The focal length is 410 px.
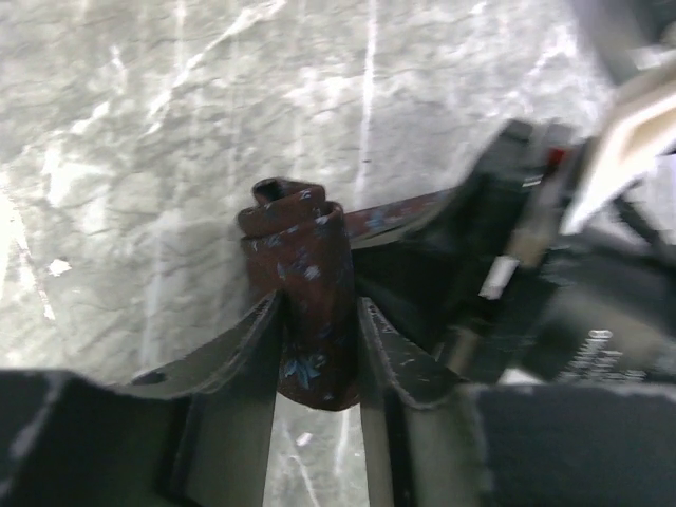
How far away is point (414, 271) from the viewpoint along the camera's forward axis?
6.12 inches

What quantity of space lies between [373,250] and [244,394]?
8.8cm

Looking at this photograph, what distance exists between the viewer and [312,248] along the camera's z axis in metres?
0.138

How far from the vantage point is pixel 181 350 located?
18.5cm

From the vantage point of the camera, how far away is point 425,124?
0.264 m

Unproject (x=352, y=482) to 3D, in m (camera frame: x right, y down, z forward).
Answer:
(0.009, 0.129, 0.234)

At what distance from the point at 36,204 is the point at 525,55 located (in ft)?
1.114

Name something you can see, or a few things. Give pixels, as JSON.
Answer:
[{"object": "tie", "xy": [298, 248]}]

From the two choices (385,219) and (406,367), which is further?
(385,219)

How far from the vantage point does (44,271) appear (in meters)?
0.158

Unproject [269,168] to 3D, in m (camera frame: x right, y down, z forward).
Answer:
(-0.034, -0.044, 0.208)

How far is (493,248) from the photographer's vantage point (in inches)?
4.79

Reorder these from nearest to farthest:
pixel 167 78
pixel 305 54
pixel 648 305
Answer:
pixel 648 305
pixel 167 78
pixel 305 54

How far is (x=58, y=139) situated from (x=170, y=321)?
8.6 centimetres

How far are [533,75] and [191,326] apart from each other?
1.041 ft

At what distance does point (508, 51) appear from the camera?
12.20 inches

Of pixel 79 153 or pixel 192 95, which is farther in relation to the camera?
pixel 192 95

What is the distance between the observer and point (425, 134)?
0.867ft
